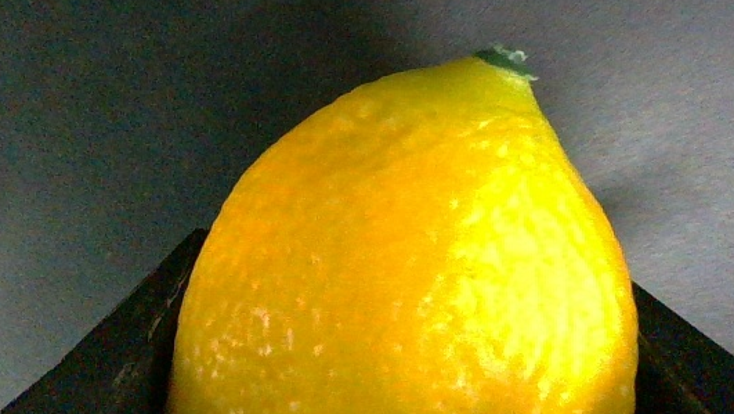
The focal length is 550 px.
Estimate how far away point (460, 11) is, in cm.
12.4
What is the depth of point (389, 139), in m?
0.065
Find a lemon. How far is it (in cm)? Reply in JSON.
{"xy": [404, 273], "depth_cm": 5.8}
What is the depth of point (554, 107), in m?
0.123
